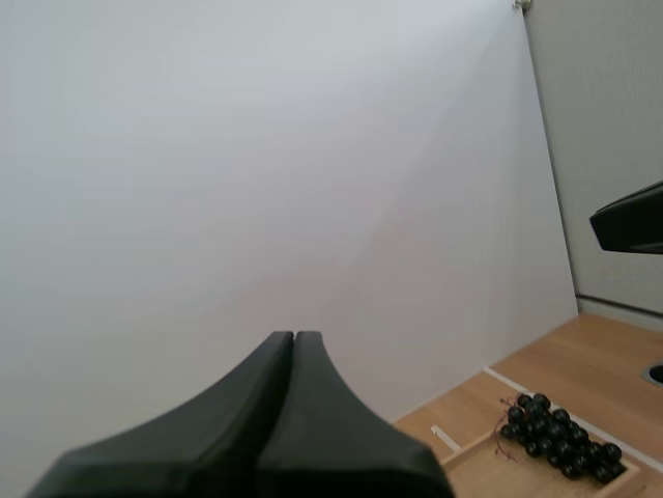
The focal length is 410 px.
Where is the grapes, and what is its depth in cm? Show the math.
Pixel: (554, 430)
Endpoints: (501, 402), (614, 477)
Size in pixels = √((614 - 501)² + (477 - 402)²) = 136 px
True size ≈ 17.1 cm
Depth = focal length · true size / size in pixels = 410 · 17.1 / 136 = 51.6 cm
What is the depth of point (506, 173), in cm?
74.6
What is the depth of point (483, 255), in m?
0.75
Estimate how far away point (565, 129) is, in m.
0.73
